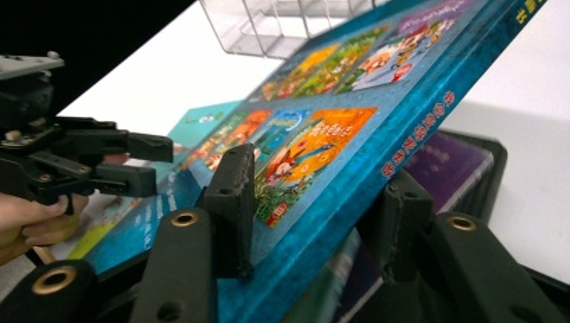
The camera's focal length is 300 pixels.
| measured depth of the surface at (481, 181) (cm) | 17.8 |
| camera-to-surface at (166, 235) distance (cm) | 6.3 |
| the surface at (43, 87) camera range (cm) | 23.8 |
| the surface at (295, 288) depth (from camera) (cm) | 7.5 |
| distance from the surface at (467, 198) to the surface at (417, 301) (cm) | 6.6 |
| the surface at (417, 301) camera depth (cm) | 15.0 |
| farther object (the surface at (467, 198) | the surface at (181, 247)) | surface at (467, 198) |
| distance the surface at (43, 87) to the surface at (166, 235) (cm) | 25.5 |
